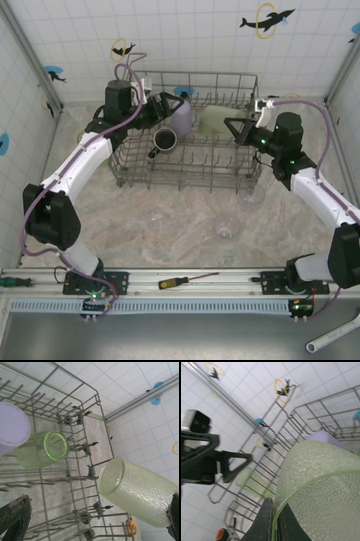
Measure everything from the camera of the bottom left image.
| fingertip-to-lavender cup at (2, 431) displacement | left 12 cm, up 1 cm, forward 10 cm |
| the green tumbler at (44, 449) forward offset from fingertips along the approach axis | 18 cm |
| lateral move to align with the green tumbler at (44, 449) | left 11 cm |
